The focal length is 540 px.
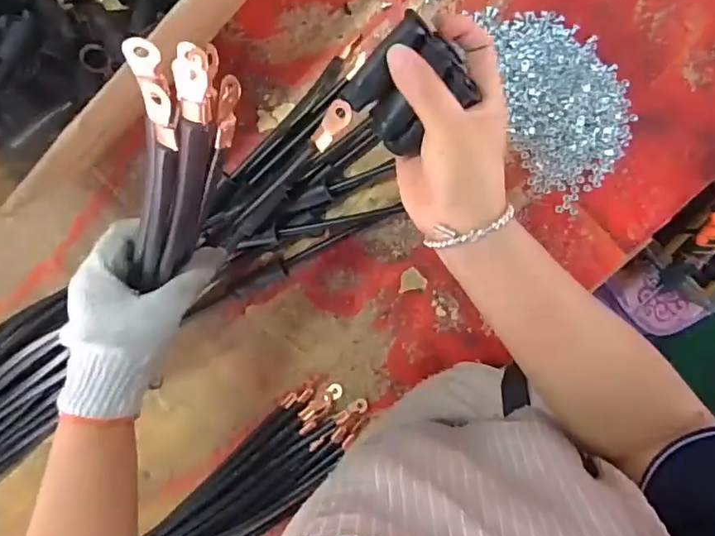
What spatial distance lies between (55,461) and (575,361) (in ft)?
1.10

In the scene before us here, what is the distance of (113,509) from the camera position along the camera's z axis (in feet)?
1.29

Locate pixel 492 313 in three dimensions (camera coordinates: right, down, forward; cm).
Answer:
(8.8, 2.7, 35.0)

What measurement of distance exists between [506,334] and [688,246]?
2.163ft

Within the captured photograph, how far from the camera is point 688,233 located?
84.7 centimetres

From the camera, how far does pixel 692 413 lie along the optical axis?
13.29 inches

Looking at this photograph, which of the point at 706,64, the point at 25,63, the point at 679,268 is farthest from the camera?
the point at 679,268

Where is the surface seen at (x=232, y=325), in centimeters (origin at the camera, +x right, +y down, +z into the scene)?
(-12.6, 5.4, 60.0)

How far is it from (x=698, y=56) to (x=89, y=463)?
657mm

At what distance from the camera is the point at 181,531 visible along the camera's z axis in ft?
2.04

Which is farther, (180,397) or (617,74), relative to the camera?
(180,397)

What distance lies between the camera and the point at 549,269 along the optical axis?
0.33 m

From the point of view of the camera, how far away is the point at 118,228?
382mm

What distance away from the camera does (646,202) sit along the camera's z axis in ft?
1.87

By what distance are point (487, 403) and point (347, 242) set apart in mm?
210

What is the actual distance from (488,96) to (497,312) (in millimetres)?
136

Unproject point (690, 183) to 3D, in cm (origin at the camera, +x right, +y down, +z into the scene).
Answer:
(37.3, -9.5, 56.7)

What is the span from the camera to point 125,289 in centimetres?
38.1

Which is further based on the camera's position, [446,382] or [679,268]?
[679,268]

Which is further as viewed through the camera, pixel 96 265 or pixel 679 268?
pixel 679 268

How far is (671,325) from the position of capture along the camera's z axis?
94.1 centimetres

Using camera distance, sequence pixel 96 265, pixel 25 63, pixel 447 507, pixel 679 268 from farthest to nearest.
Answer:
pixel 679 268
pixel 25 63
pixel 96 265
pixel 447 507

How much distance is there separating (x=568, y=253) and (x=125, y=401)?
445 millimetres
